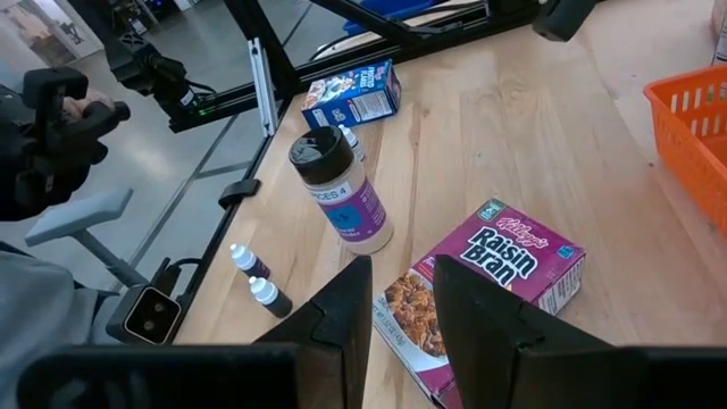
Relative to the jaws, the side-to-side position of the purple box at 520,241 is 8.6 centimeters right.
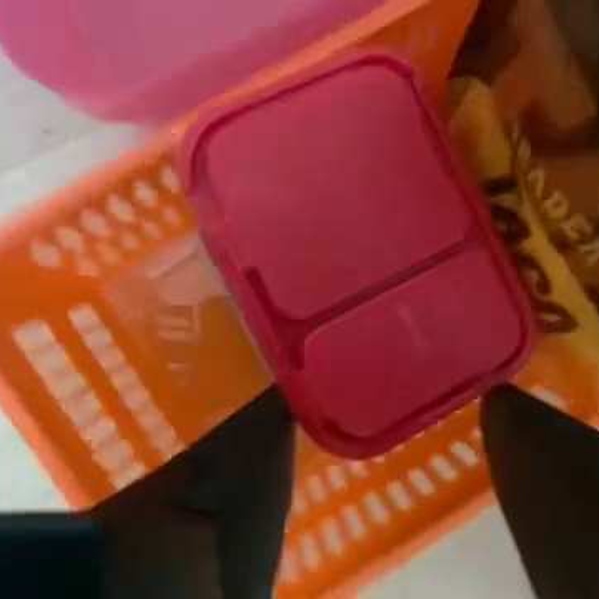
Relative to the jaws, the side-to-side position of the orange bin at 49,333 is 8.4 centimeters left.
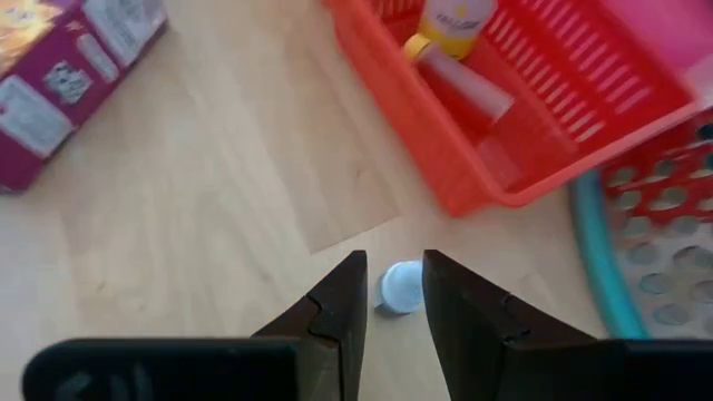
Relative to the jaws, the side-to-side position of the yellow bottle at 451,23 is 3.7 centimeters right.
